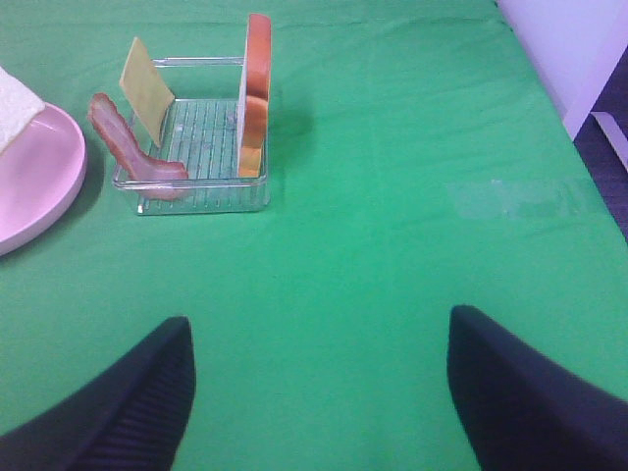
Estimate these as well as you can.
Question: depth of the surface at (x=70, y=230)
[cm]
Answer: Its depth is about 44.7 centimetres.

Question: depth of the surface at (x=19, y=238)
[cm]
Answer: Its depth is about 41.4 centimetres.

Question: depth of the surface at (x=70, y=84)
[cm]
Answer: Its depth is about 57.7 centimetres.

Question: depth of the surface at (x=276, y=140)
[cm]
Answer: Its depth is about 52.8 centimetres.

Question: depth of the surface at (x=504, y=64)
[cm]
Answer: Its depth is about 62.7 centimetres.

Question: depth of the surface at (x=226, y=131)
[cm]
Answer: Its depth is about 53.5 centimetres.

